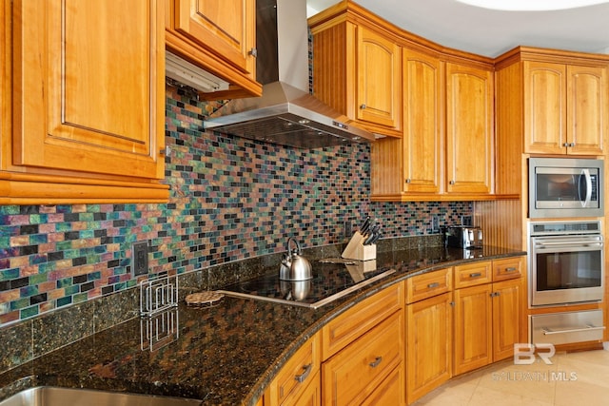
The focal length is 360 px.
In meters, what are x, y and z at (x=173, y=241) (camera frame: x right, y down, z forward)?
(-0.55, 0.16, 1.51)

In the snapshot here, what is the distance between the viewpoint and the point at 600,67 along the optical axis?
9.76 feet

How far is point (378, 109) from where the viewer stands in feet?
7.93

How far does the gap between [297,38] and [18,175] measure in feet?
5.86

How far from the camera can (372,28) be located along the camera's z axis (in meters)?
2.37

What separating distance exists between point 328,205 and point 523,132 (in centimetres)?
172

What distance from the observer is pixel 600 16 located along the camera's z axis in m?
2.59

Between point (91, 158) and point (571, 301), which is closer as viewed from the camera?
point (91, 158)

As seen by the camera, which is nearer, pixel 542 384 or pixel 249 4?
pixel 249 4

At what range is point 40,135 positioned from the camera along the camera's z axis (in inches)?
24.6

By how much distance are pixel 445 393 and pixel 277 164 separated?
1913 mm

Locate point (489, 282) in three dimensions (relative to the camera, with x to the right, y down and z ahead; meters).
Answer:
(1.37, 0.59, 2.65)

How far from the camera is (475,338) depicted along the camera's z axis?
2.57 m

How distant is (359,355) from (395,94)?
1785mm

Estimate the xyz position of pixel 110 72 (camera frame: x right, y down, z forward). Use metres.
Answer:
(-0.42, -0.29, 0.78)

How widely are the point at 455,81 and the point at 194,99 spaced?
221cm

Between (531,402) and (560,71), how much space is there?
2.51 m

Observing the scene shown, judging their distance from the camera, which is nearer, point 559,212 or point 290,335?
point 290,335

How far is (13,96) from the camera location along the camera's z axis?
23.5 inches

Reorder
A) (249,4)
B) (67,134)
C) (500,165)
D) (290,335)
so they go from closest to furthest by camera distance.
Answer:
1. (67,134)
2. (290,335)
3. (249,4)
4. (500,165)

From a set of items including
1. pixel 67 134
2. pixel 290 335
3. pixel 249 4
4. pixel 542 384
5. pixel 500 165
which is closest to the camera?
pixel 67 134

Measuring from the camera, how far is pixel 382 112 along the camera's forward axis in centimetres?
245

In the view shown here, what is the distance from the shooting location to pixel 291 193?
2.25 m
